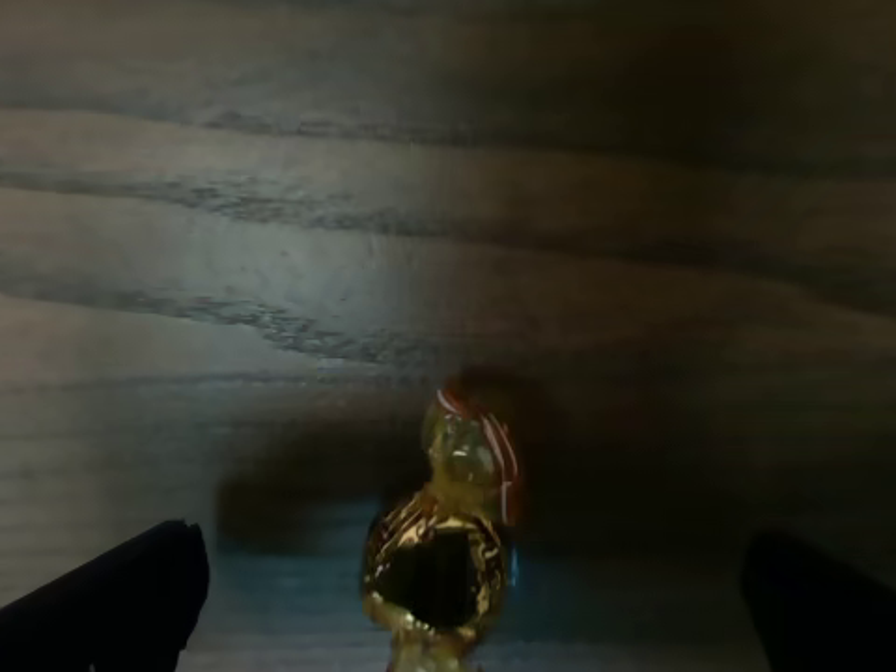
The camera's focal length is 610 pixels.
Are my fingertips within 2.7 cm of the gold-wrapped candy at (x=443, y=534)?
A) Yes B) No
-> A)
